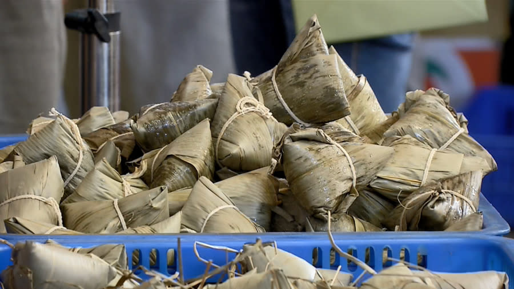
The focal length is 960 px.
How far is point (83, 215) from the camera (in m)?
0.77
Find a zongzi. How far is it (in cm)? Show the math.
Pixel: (117, 212)
Endpoints: (64, 221), (167, 205)
Apparent size = √((167 − 64)² + (221 − 205)²) = 104 px
Actual size ≈ 8.3 cm
Depth = focal length × actual size ÷ apparent size = 960 × 8.3 ÷ 104 = 76.6 cm
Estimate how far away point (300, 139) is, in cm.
78.7
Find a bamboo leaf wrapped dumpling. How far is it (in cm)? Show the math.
Pixel: (418, 167)
Endpoints: (370, 182), (482, 158)
Apparent size = √((482 − 370)² + (182 − 158)²) = 115 px
Actual size ≈ 9.7 cm
Depth = focal length × actual size ÷ apparent size = 960 × 9.7 ÷ 115 = 81.0 cm
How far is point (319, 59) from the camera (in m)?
0.88
